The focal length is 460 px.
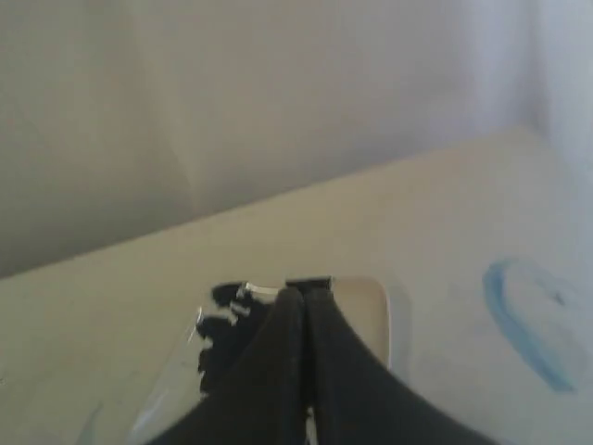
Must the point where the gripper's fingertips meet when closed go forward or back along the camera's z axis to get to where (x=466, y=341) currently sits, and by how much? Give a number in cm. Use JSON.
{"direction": "forward", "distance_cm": 29.6}

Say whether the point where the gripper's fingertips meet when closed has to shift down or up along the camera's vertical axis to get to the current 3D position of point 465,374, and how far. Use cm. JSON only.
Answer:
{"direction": "down", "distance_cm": 11.1}

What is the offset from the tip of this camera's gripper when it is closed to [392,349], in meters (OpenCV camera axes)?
(0.090, 0.105, 0.316)

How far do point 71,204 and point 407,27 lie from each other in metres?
0.672

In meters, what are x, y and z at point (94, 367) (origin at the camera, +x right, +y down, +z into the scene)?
(-0.244, 0.199, 0.558)

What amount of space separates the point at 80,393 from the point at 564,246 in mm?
554

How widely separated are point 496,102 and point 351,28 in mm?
270

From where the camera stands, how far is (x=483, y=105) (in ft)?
2.466

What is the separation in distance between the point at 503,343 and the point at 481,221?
0.595ft

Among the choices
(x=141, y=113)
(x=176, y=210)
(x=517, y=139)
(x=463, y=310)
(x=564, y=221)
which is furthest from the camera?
(x=176, y=210)

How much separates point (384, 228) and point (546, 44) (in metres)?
0.393

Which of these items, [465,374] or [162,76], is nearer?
[465,374]

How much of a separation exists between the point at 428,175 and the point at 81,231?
666 millimetres

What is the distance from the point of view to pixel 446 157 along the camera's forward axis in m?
0.696

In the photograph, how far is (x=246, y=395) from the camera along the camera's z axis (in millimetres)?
73

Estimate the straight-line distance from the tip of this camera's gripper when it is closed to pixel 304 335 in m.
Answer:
0.020

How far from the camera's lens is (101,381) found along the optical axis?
1.749ft

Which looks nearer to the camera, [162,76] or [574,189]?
[574,189]

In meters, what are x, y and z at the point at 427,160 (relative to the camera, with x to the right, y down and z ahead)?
(0.202, -0.065, 0.703)

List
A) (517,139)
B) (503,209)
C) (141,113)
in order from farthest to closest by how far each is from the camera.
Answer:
(141,113) > (517,139) > (503,209)

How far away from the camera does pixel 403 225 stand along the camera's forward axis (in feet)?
1.934

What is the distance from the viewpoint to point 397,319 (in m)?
0.464

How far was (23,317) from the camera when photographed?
71.5 cm

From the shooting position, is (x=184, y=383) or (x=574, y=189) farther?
(x=574, y=189)

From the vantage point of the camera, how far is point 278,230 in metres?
0.678

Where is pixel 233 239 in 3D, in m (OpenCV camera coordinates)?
(-0.095, 0.056, 0.700)

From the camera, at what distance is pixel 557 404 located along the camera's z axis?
0.345 m
